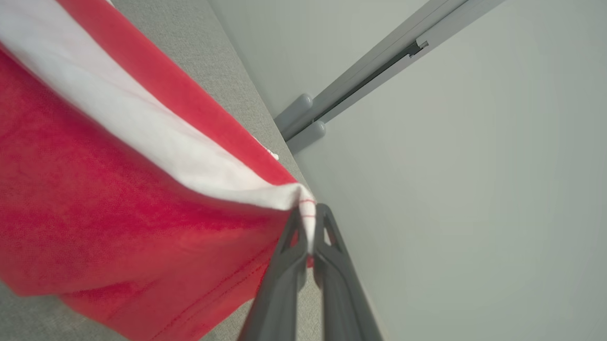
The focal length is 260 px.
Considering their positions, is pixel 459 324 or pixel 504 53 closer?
pixel 504 53

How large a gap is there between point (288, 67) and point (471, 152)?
0.435 meters

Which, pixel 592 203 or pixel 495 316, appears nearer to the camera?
pixel 592 203

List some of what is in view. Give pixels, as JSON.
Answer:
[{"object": "garment", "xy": [75, 198]}]

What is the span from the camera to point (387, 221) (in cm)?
57.4

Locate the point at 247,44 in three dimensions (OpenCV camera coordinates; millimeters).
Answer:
(-146, -328, 695)

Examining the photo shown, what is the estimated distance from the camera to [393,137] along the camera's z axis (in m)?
0.520

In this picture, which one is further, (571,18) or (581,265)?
(581,265)

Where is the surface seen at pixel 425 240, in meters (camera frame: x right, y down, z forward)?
(0.256, 0.148, 0.528)

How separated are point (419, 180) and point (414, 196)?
3.5 centimetres

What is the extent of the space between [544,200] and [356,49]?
416 millimetres

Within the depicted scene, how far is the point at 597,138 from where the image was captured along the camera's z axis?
0.337 meters

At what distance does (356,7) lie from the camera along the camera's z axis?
49.9 cm

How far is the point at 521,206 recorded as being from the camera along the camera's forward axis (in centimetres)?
41.0

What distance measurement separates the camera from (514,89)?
385mm

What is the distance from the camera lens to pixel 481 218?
0.452 metres

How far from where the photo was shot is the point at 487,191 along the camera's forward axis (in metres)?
0.438

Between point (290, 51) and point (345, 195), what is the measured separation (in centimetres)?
36.2
